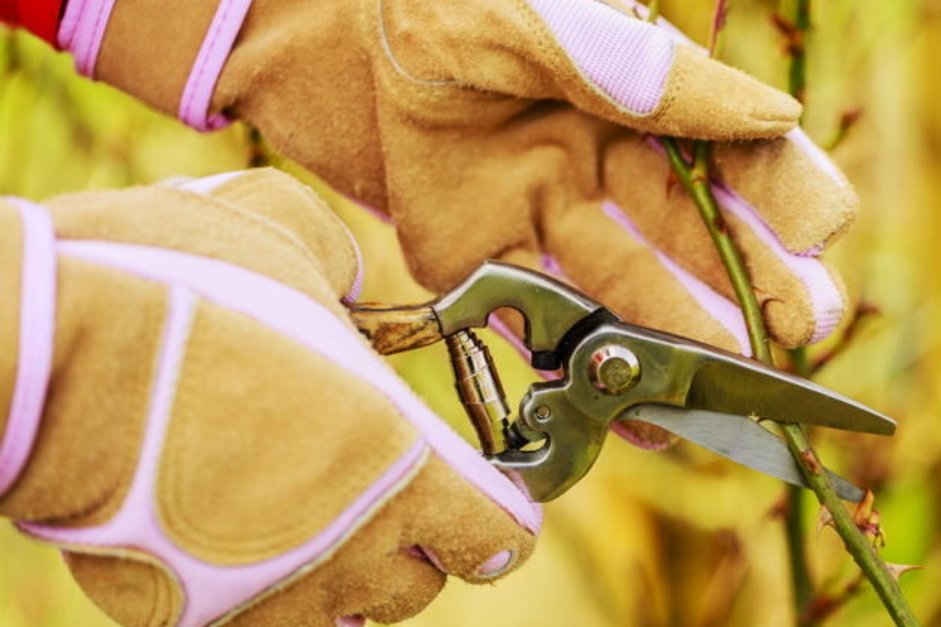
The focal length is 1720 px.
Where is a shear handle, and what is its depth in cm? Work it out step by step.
Position in the image: (479, 306)
Endpoints: (353, 320), (602, 306)
Apparent size = √((602 - 353)² + (320 - 306)²) = 249 px
Real size ≈ 5.7 cm
Distance = focal length · real size / apparent size = 1720 · 5.7 / 249 = 39.4 cm
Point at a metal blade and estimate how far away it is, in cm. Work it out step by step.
Position in the image: (736, 443)
Endpoints: (638, 404), (862, 491)
Apparent size = √((862 - 638)² + (491 - 404)²) = 240 px
Real size ≈ 5.5 cm
Distance = focal length · real size / apparent size = 1720 · 5.5 / 240 = 39.4 cm
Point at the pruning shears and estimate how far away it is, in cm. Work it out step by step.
Position in the image: (608, 383)
Endpoints: (356, 325), (890, 433)
Apparent size = √((890 - 356)² + (433 - 325)²) = 545 px
Real size ≈ 12.5 cm
Distance = focal length · real size / apparent size = 1720 · 12.5 / 545 = 39.4 cm
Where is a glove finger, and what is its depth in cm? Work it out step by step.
Position in the image: (753, 226)
Endpoints: (609, 151), (840, 280)
Apparent size = √((840 - 609)² + (280 - 151)²) = 265 px
Real size ≈ 6.2 cm
Distance = focal length · real size / apparent size = 1720 · 6.2 / 265 = 40.2 cm
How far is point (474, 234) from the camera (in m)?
0.439
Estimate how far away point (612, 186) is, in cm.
43.7
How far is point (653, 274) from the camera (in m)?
0.425
